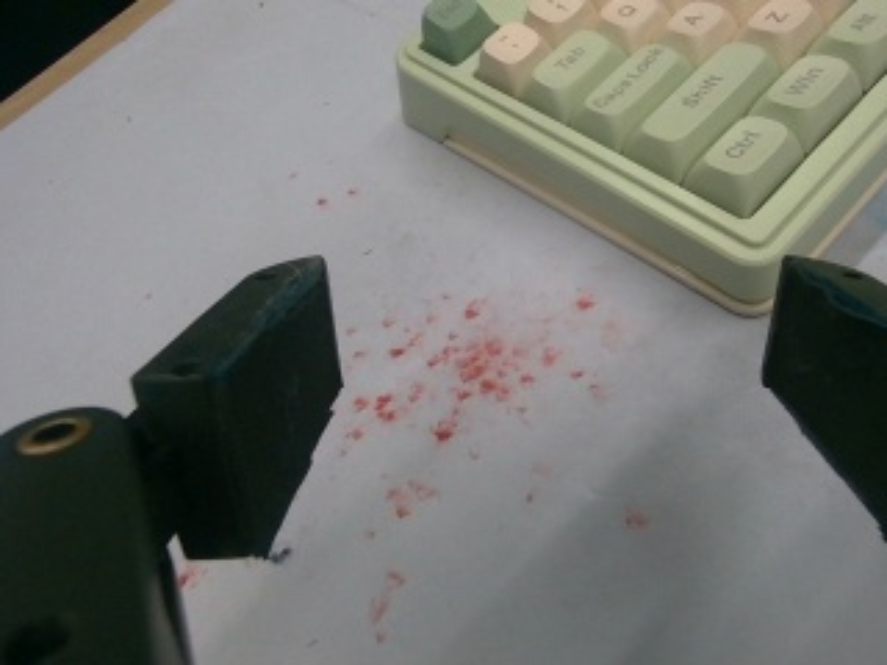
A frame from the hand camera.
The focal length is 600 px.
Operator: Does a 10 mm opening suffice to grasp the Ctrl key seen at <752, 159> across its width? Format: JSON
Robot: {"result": false}
